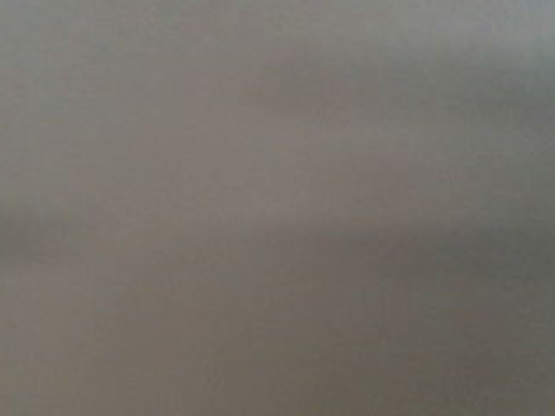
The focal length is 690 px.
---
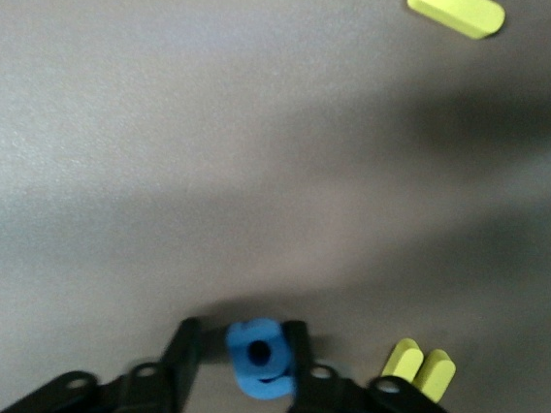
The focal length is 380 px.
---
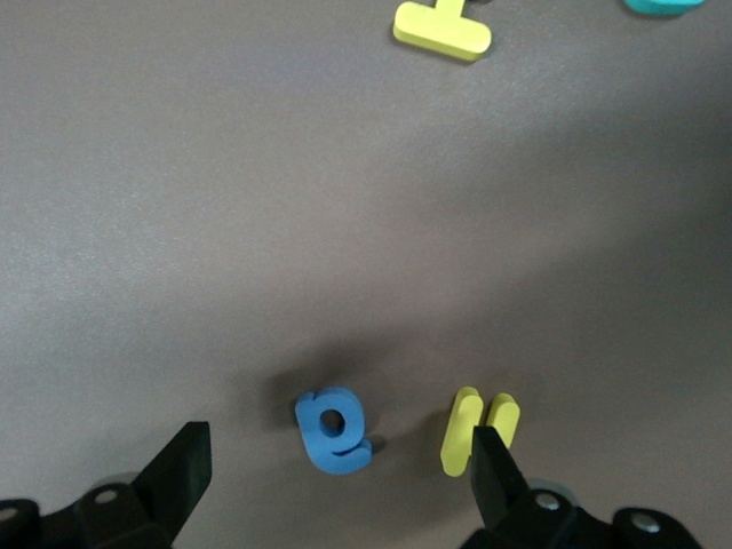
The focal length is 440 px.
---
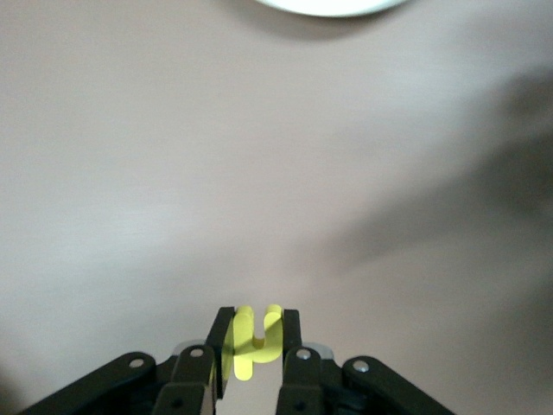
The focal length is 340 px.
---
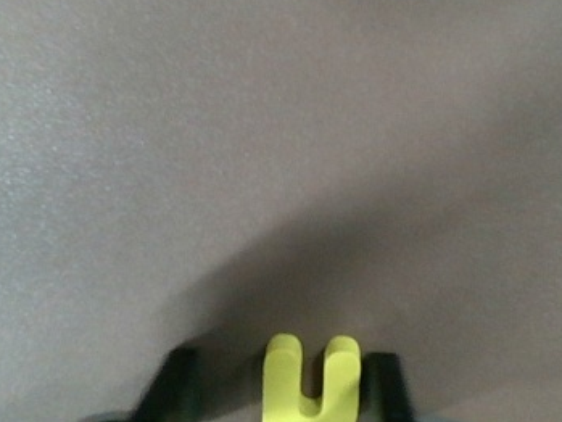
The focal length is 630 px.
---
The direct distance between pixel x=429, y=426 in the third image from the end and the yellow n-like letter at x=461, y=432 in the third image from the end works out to 13 mm.
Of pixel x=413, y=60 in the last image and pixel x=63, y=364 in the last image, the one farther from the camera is pixel x=63, y=364 in the last image.
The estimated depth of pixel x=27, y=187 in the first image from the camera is 366 mm.
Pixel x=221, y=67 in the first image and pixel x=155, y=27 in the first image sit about 40 mm from each other.
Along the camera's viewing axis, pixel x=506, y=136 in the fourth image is 249 mm out.
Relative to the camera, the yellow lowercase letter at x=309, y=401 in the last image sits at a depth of 156 mm.
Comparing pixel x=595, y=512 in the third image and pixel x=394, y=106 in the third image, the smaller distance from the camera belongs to pixel x=394, y=106 in the third image.
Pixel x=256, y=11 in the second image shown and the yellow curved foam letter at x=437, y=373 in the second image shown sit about 154 mm from each other.
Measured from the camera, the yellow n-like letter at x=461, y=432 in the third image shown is 165 mm away.
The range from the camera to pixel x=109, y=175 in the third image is 154 mm.
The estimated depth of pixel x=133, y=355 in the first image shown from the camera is 402 mm.
